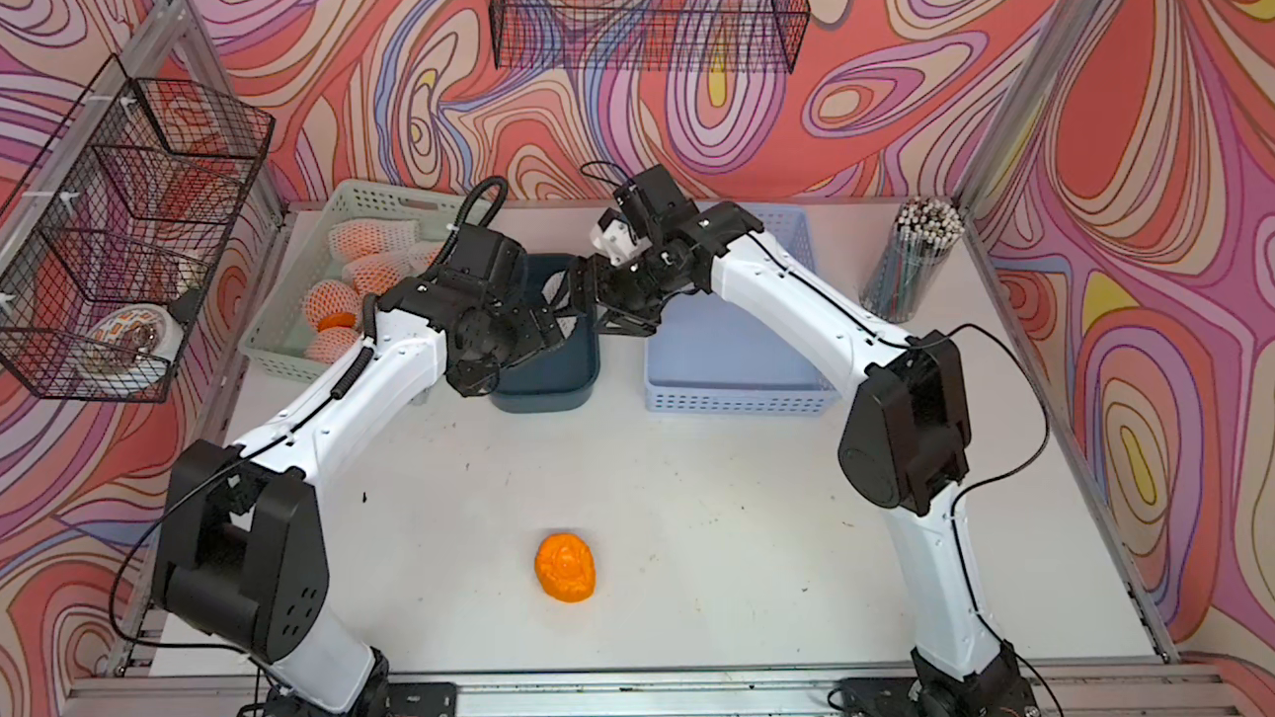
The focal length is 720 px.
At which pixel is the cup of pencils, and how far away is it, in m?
(922, 233), 0.942 m
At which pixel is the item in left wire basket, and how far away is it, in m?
(135, 342), 0.715 m
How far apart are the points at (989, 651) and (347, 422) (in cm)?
59.1
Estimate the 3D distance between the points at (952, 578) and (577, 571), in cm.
38.0
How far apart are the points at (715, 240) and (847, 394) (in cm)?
18.0
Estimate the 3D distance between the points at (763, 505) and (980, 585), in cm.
29.7
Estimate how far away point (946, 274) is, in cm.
99.8
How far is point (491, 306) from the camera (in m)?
0.73
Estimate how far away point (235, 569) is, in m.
0.45
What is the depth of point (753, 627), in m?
0.82
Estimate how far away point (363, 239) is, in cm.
109.0
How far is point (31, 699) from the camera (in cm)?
71.2
